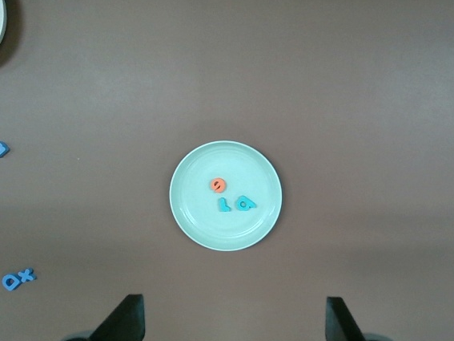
Would lining up on the round mint-green plate at (200, 209) mean heading right? (Y/N)
=> N
Is the round mint-green plate at (200, 209) beyond where the jaws end up after a 7 in advance along their pointing direction? (Y/N)
=> Y
